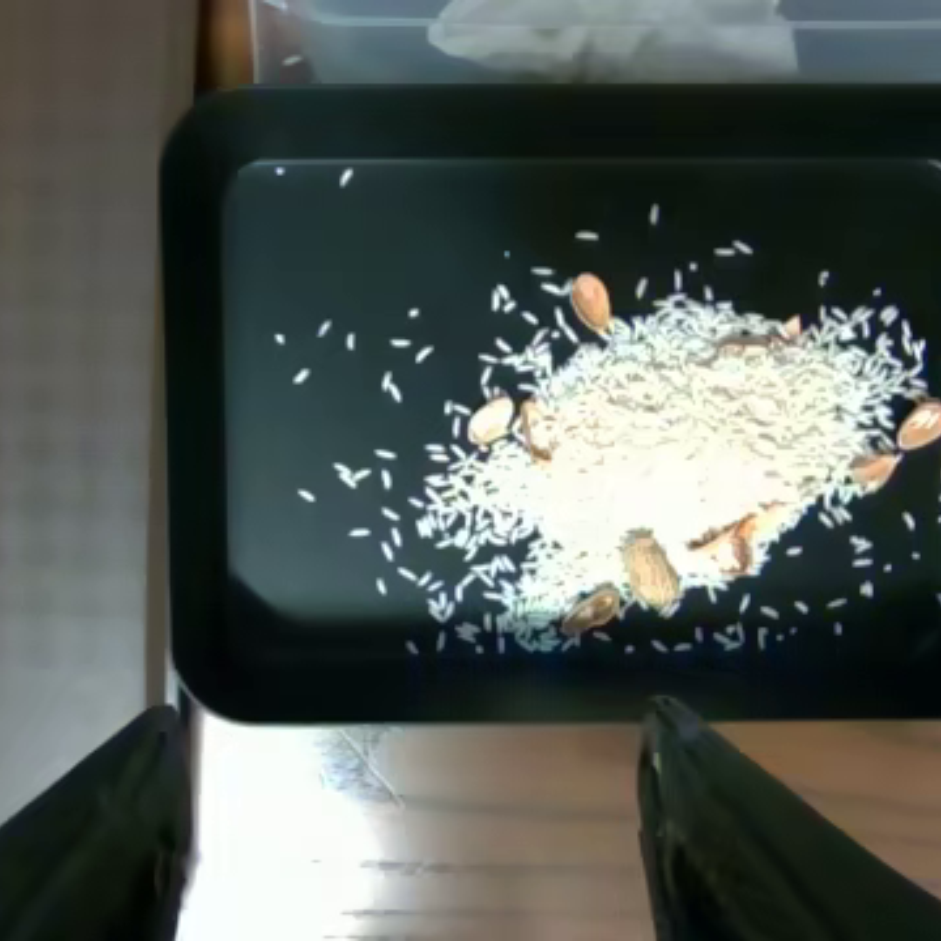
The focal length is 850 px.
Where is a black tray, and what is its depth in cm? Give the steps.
Position in the image: (908, 192)
Endpoints: (627, 90), (627, 717)
Apparent span = 717 - 90 = 627 px
True span ≈ 19.5 cm
Distance = focal length × true span / apparent span = 850 × 19.5 / 627 = 26.4 cm
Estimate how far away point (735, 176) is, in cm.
28.0
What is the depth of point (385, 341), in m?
0.284
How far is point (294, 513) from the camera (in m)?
0.288
